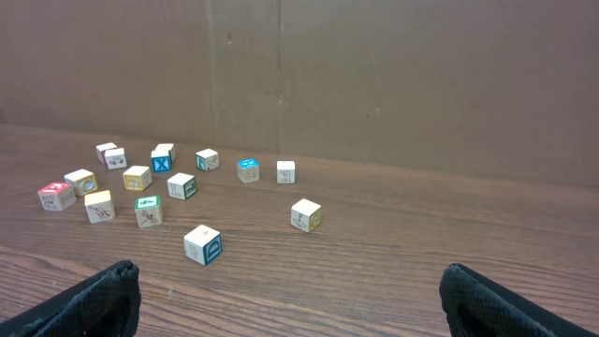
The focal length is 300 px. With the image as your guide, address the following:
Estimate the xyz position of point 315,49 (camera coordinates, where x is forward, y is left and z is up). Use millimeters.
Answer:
(557, -35, 217)

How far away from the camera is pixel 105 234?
0.39 m

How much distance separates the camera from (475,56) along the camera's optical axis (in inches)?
20.05

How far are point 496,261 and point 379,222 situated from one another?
14.7cm

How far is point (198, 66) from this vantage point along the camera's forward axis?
0.62m

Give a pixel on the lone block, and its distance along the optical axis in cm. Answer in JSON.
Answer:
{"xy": [202, 245], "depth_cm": 33.6}

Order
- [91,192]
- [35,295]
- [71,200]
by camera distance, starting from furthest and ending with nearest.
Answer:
[91,192] → [71,200] → [35,295]

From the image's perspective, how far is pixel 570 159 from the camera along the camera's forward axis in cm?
54.5

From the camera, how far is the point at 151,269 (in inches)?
13.47

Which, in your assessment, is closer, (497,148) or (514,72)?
(514,72)

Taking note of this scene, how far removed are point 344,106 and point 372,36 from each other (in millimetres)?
132

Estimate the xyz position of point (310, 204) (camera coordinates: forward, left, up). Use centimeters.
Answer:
(41.6, -1.9, -5.1)

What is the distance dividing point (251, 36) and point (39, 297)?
0.49 metres

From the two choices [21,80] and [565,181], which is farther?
[21,80]

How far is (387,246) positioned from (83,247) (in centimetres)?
37.9

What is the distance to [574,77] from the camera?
0.49 meters

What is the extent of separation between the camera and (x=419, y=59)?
0.53m

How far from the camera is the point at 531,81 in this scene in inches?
19.98
